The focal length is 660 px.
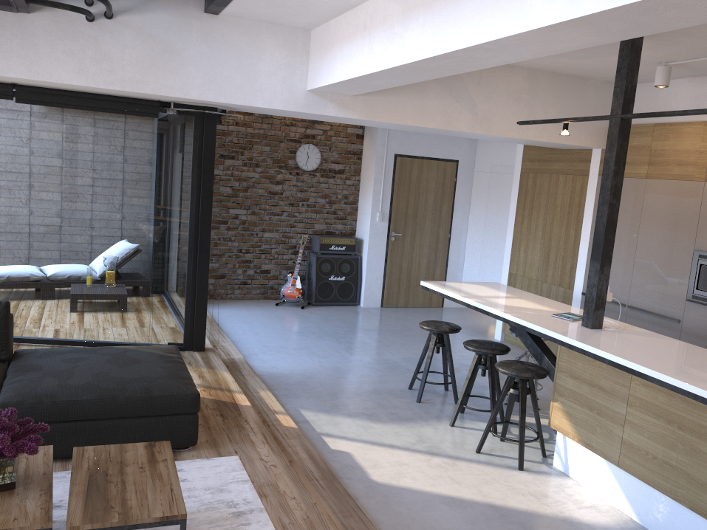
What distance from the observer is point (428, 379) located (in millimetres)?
6045

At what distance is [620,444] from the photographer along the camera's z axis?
12.2 feet

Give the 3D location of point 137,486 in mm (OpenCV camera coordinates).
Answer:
(-835, 853, 2525)

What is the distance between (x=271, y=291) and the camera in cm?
900

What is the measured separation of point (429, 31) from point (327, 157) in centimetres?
576

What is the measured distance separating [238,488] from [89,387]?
976 millimetres

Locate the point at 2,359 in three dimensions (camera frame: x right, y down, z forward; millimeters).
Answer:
(-2058, 557, 3851)

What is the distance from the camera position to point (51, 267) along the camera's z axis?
5.43 m

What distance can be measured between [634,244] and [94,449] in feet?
16.0

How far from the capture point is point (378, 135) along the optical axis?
8731mm

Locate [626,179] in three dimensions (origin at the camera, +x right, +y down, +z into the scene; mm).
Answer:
(2511, -793, 6024)

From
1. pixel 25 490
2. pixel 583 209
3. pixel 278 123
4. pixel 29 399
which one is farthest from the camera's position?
pixel 278 123

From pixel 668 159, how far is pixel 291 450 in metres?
4.01

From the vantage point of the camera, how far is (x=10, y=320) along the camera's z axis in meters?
3.98

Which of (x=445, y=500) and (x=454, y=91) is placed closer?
(x=445, y=500)

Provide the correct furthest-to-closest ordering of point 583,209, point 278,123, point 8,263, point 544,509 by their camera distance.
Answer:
1. point 278,123
2. point 583,209
3. point 8,263
4. point 544,509

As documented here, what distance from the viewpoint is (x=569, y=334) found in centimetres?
421

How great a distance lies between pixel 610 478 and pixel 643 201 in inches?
113

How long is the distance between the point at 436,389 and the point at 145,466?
11.4ft

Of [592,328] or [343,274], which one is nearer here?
[592,328]

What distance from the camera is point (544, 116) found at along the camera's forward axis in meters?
5.95

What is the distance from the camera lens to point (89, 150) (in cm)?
532

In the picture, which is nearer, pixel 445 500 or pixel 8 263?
pixel 445 500
